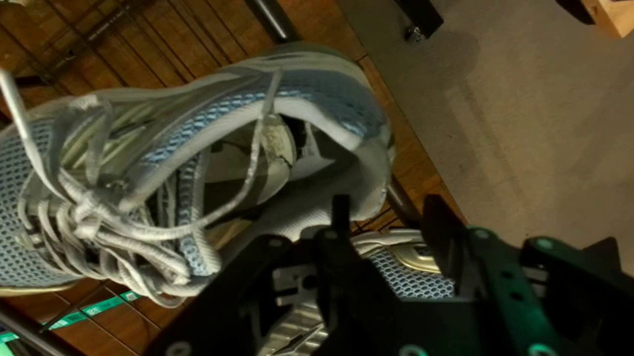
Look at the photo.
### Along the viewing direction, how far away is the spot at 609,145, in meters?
1.488

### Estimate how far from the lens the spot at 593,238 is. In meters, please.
1.657

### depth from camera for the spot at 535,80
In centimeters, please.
135.5

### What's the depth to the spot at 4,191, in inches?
5.8

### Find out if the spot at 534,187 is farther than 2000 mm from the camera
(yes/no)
no

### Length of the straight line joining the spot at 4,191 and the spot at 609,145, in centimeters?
188.1

